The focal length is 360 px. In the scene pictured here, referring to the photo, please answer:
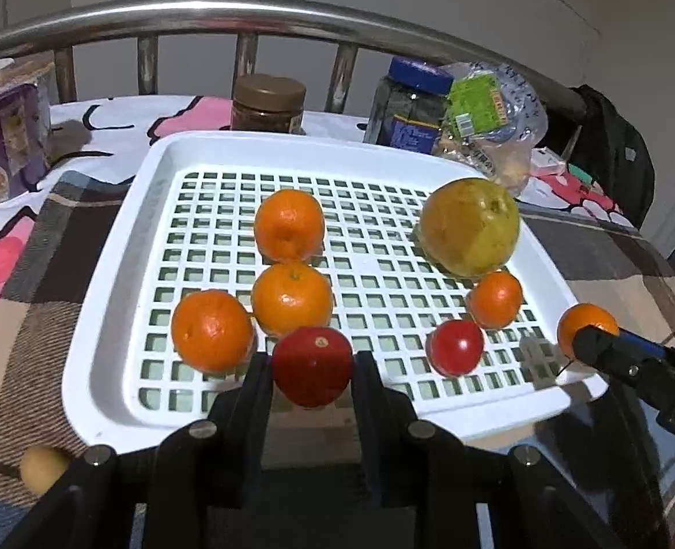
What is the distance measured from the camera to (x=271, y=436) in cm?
12.1

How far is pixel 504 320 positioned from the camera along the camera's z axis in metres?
0.205

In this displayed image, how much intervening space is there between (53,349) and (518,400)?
24.3 cm

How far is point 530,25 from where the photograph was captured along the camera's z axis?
4.149 feet

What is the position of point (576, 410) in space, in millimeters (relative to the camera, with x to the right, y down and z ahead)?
(175, 98, 201)

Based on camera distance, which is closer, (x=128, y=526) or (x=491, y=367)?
(x=128, y=526)

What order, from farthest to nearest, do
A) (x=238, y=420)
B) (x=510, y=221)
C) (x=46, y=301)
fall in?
(x=510, y=221) → (x=46, y=301) → (x=238, y=420)

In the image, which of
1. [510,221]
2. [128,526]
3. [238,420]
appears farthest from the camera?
[510,221]

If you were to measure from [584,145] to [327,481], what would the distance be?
805 millimetres

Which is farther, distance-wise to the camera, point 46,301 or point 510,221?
point 510,221

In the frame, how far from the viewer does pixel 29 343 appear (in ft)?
0.445

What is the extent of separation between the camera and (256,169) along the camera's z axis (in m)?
0.286

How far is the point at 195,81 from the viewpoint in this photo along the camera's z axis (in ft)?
4.111

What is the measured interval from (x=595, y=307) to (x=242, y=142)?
28.0 centimetres

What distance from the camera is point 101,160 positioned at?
0.275 metres

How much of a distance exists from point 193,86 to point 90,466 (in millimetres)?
1575

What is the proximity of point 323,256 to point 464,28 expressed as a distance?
164.9cm

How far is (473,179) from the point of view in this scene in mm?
213

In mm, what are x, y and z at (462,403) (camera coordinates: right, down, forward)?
(69, 70, 177)

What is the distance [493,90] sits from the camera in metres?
0.329

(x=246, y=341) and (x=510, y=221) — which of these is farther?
(x=510, y=221)

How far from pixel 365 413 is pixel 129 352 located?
126 mm

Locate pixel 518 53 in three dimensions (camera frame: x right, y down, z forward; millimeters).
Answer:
(950, -1111, 1381)
